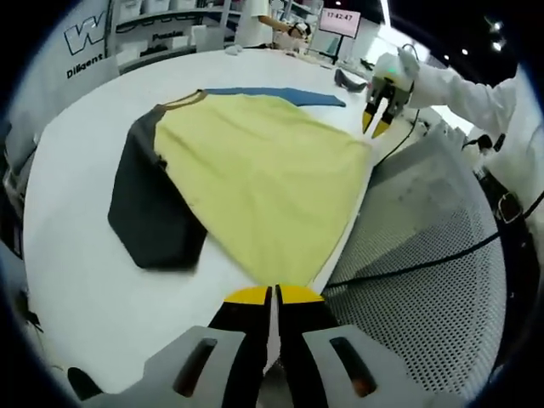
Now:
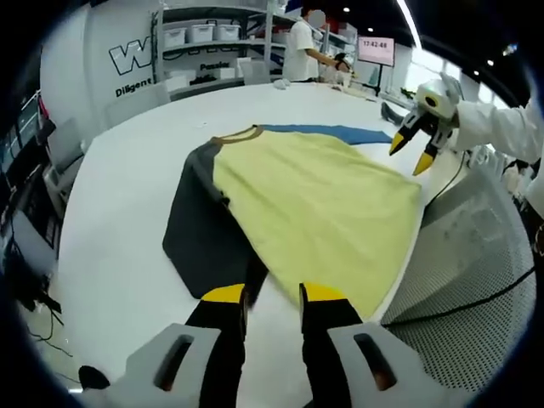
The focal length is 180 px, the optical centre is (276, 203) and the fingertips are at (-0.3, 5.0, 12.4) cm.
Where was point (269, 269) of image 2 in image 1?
[209, 230]
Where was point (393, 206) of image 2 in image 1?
[339, 164]
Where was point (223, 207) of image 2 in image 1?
[160, 170]
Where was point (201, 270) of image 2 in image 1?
[144, 239]
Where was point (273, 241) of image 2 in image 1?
[210, 200]
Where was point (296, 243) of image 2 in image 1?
[234, 201]
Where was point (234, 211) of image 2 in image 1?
[171, 173]
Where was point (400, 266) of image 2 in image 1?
[347, 223]
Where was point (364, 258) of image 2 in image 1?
[306, 215]
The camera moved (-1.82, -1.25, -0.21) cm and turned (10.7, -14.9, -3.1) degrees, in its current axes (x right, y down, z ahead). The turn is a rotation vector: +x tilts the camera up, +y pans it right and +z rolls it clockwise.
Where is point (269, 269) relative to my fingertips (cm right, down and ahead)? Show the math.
Match in image 1: (209, 230)
Lens distortion: too large to triangulate
Depth by eye ~ 18.3 cm
Right of the camera ~ -0.7 cm
Down from the camera ~ 7.1 cm
Offset = (right, down, depth) - fingertips = (-0.7, 7.1, 18.3) - (-0.3, 5.0, 12.4) = (-0.4, 2.1, 5.9) cm
Between the fingers? no
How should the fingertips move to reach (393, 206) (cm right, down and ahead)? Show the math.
Match in image 1: (339, 164)
Lens distortion: too large to triangulate
Depth by eye ~ 25.8 cm
Right of the camera ~ 19.8 cm
Down from the camera ~ 0.6 cm
Offset = (right, down, depth) - fingertips = (19.8, 0.6, 25.8) - (-0.3, 5.0, 12.4) = (20.1, -4.4, 13.4) cm
Between the fingers? no
